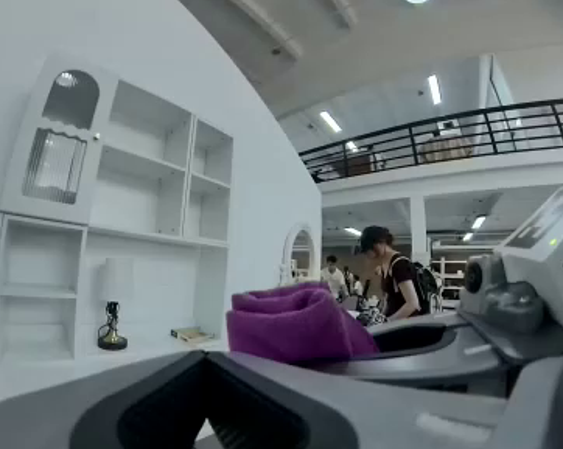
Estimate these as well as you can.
(1) How far is the cloth seen at <293, 322> from me, looking through this camera? Answer in centimetres. Answer in JSON.
Solution: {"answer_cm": 12.0}
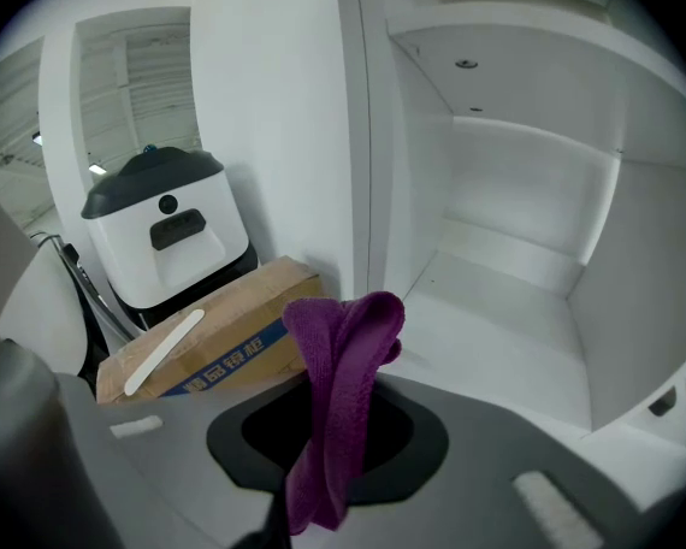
(2) How far is point <447, 210> from me, looking through this camera? Answer in centimetres. Answer in JSON.
Solution: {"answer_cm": 28.9}
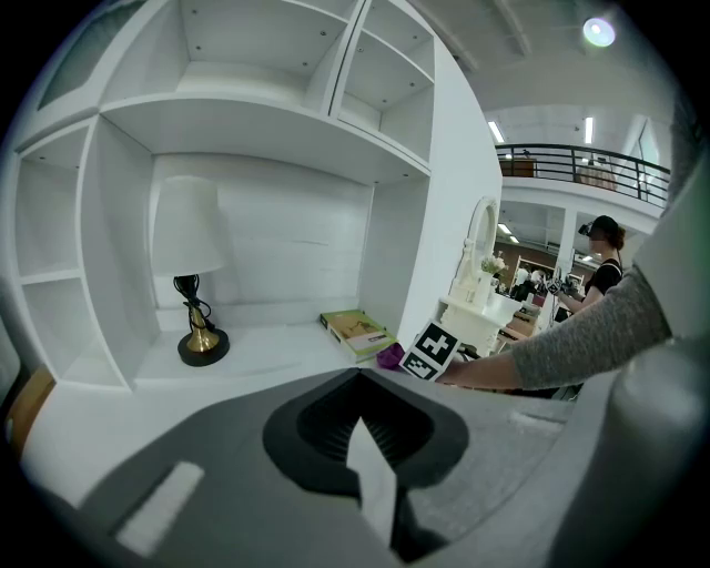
(3) How far is the cloth seen at <389, 355> from me, looking through this camera? Answer in centimetres. Answer in JSON.
Solution: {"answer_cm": 38.3}
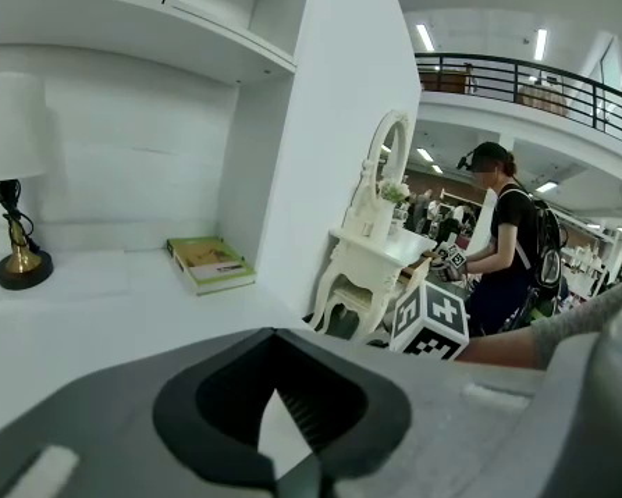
(4) How far is the green book seen at <208, 263> from me, looking through this camera? Answer in centimetres. Answer in JSON.
Solution: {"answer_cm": 47.7}
